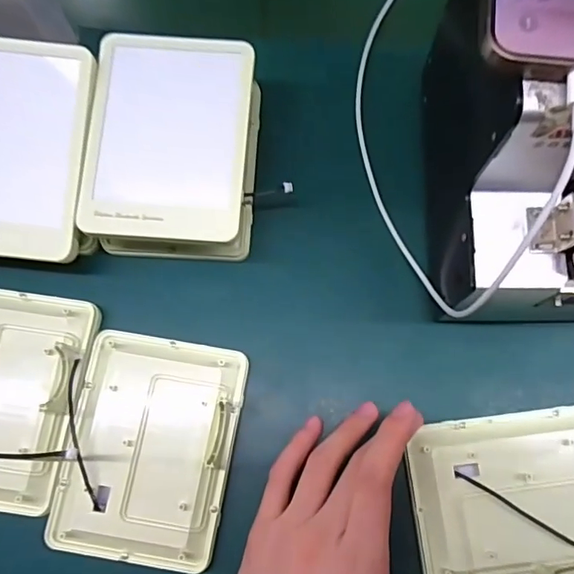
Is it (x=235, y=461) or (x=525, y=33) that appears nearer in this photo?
(x=525, y=33)

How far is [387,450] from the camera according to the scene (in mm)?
250

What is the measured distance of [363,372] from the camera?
0.329 metres

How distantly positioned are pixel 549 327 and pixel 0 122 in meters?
0.415

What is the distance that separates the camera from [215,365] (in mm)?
302

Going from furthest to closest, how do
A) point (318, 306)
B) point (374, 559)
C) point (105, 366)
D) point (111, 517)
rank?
point (318, 306) → point (105, 366) → point (111, 517) → point (374, 559)

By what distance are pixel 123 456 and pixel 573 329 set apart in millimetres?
302

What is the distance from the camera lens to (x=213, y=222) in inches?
12.08

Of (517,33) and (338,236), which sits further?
(338,236)

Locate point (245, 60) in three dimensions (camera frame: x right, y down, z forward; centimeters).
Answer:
(-2.5, -14.1, 33.1)

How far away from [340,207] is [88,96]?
0.176m

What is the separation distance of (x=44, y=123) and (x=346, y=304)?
28.6 centimetres

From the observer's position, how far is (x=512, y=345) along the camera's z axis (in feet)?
1.063

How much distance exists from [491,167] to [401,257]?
9.4cm

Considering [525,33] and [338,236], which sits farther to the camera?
[338,236]

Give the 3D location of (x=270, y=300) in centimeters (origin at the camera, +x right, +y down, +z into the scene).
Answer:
(-1.1, 1.1, 34.2)

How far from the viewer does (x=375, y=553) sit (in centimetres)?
23.6

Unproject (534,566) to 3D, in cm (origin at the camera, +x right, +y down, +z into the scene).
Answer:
(14.6, 16.5, 26.8)

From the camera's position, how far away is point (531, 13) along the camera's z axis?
20.5 centimetres

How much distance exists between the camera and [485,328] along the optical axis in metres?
0.329

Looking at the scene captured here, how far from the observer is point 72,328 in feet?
1.035

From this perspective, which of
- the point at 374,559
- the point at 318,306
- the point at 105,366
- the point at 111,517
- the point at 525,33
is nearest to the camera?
the point at 525,33

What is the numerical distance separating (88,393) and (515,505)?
0.884 ft
